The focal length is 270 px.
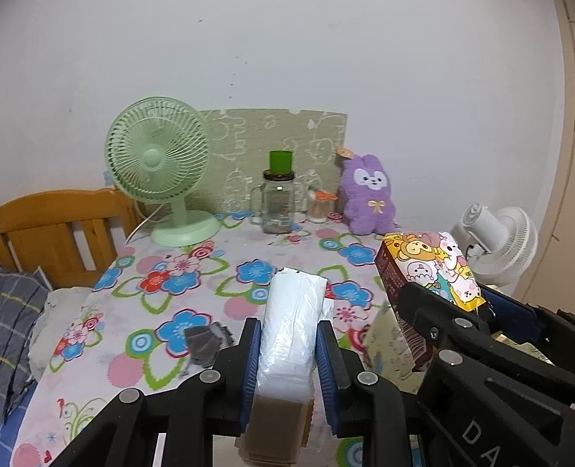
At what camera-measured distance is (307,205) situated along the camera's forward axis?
27.11 inches

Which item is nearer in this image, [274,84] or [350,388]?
[350,388]

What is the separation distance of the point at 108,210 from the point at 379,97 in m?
0.814

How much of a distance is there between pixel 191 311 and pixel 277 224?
29.3 cm

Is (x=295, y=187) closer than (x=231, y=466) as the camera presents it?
No

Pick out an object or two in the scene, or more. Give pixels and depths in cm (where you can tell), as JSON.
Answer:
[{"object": "green lid", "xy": [281, 162], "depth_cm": 56.0}, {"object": "wooden headboard", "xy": [52, 227]}, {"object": "flowered tablecloth", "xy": [179, 283], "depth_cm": 43.9}, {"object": "grey cloth", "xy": [208, 340], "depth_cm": 29.0}, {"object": "purple plush rabbit", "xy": [367, 196], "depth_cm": 62.1}, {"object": "white plastic-wrapped tissue pack", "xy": [289, 340], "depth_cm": 10.6}]

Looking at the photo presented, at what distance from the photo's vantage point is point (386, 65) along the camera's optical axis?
0.587 meters

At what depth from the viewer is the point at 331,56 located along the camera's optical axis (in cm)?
57.2

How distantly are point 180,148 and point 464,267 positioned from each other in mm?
457

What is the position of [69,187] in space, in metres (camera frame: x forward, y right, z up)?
(0.617, -0.671, 0.162)

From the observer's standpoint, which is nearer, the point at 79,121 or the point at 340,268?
the point at 340,268

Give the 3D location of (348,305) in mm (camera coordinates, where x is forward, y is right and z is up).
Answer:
(405, 98, -113)

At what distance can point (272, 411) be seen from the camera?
87 millimetres

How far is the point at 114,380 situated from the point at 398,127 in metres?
0.835

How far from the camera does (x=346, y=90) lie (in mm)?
616

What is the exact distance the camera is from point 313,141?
67.3 cm

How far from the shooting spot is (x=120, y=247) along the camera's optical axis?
28.52 inches

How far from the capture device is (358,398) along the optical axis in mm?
68
